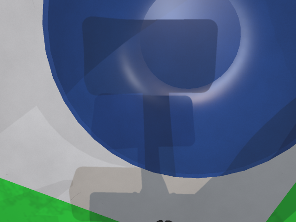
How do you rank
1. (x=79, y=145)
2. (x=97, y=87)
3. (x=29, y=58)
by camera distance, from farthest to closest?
(x=79, y=145) → (x=29, y=58) → (x=97, y=87)

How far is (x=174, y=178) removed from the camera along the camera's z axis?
21.2cm

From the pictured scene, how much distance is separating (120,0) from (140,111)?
80 mm

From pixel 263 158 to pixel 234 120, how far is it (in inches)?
1.37

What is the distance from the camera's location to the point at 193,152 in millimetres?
164

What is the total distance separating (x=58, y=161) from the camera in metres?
0.214

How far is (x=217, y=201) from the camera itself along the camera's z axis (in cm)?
21.8

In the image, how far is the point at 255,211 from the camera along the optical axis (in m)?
0.219

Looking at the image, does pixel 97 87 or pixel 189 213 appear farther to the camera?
pixel 189 213

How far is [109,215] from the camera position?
0.757 feet

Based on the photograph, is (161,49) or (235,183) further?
(235,183)

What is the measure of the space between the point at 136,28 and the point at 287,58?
4.20 inches

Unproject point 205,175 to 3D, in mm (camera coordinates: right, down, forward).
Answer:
(38, 43, 152)

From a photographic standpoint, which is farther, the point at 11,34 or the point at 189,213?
the point at 189,213

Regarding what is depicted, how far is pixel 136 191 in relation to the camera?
0.720 feet

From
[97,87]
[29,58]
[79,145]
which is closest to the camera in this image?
[97,87]

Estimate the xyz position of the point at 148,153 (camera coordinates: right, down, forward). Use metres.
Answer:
(0.000, 0.030, 0.160)

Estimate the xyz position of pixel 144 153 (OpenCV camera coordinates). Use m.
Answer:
(-0.003, 0.030, 0.159)

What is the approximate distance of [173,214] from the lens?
226 millimetres

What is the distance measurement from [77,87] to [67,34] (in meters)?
0.033

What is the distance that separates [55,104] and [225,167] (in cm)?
14.5

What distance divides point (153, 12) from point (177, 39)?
0.026 metres

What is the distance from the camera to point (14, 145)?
211 millimetres
